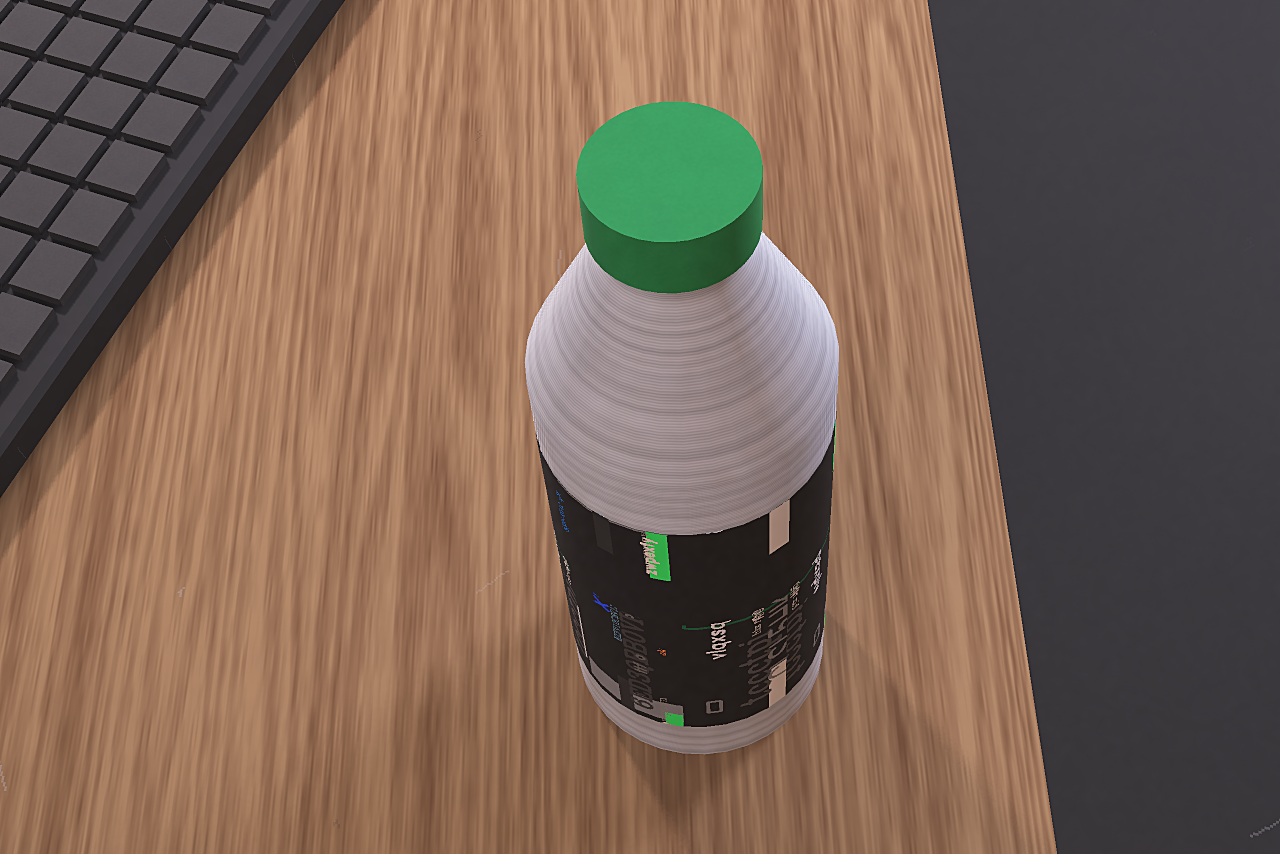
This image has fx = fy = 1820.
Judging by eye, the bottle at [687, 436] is 12.3 inches from the camera.
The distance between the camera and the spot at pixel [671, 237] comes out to 11.2 inches.
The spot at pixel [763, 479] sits 12.7 inches from the camera.
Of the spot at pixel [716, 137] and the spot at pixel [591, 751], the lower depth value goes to the spot at pixel [716, 137].
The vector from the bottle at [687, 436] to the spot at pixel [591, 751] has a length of 5.0 inches.
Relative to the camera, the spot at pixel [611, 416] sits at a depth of 12.4 inches.
